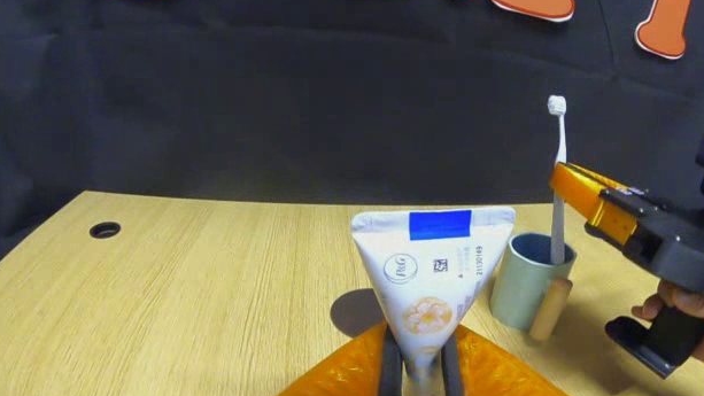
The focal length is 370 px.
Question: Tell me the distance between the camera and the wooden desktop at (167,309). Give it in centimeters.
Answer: 39.1cm.

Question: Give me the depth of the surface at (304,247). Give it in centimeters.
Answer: 53.3cm.

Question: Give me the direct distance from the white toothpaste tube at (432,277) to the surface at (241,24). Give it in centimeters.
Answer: 49.1cm.

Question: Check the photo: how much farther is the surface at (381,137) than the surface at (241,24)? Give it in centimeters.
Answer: 12.4cm.

